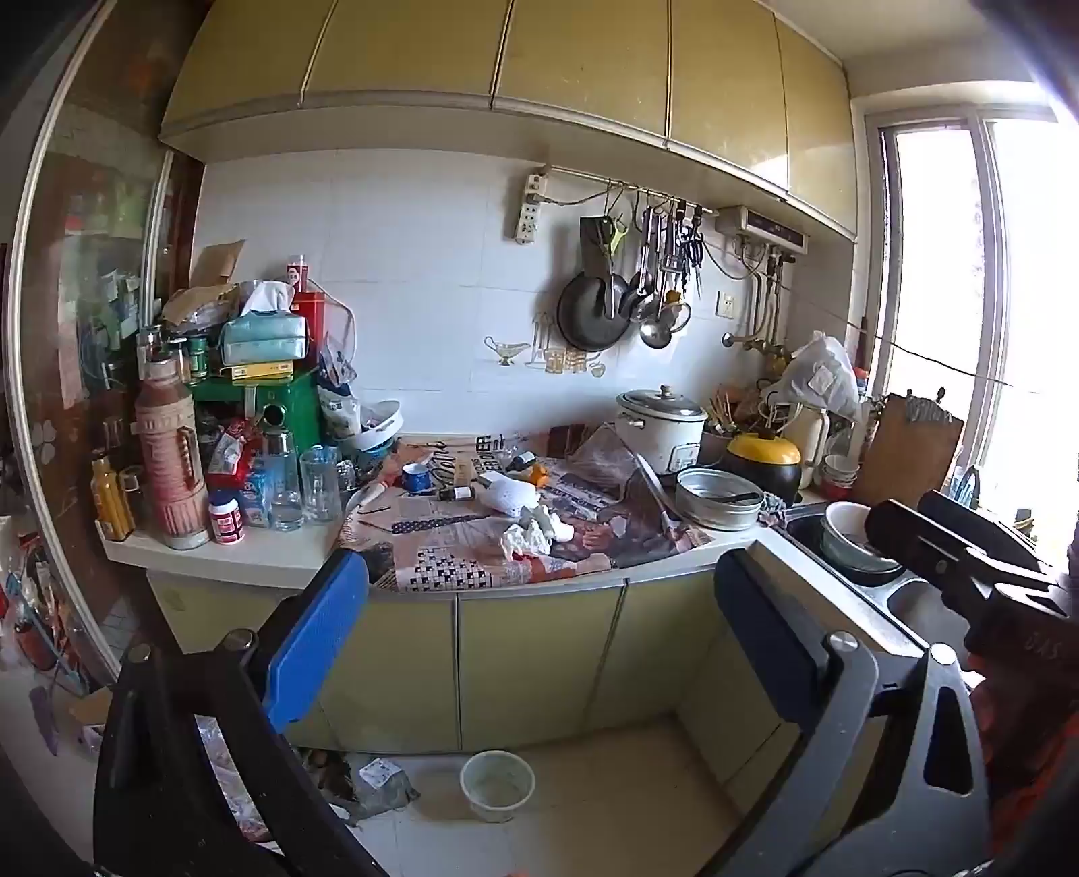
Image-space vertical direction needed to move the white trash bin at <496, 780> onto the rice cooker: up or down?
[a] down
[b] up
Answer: b
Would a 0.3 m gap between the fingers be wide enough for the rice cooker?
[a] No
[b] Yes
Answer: b
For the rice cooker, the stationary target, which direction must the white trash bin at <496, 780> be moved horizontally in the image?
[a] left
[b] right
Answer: b
